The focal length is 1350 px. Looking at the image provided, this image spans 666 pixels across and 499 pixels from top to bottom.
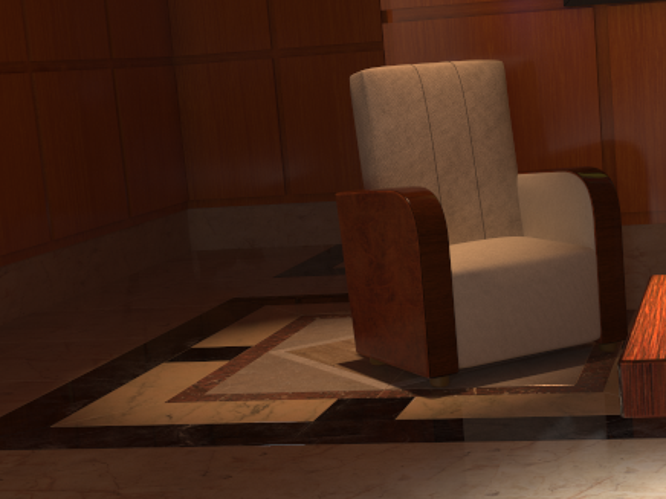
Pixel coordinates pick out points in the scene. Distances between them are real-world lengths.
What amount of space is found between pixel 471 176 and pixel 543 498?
171 cm

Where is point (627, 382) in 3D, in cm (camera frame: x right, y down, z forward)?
(42, 19, 189)

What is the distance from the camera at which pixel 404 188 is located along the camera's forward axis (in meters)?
4.07

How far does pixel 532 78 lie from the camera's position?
4919 millimetres

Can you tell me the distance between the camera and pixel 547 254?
416cm

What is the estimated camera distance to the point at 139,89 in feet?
23.7

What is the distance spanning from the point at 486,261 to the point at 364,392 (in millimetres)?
541

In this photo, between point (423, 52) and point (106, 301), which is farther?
point (106, 301)

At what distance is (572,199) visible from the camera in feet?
14.0

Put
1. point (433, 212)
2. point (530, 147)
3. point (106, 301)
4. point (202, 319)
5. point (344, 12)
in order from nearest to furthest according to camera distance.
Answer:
point (433, 212) < point (530, 147) < point (202, 319) < point (106, 301) < point (344, 12)

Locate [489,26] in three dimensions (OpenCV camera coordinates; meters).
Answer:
(0.57, -0.82, 4.94)

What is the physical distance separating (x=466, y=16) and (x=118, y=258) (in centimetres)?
270

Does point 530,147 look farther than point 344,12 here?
No

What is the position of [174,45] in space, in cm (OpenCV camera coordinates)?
(-86, -113, 764)

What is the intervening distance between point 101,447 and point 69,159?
9.63 ft

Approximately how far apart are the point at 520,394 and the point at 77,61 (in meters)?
3.52

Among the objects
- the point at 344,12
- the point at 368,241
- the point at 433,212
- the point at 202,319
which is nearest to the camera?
the point at 433,212

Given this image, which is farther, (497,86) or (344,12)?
(344,12)

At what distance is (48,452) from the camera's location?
3.78 metres

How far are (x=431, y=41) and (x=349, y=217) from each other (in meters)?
0.98

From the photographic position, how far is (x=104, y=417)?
13.5 feet

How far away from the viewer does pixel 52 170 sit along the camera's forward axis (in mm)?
6332

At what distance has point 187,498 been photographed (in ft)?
10.6
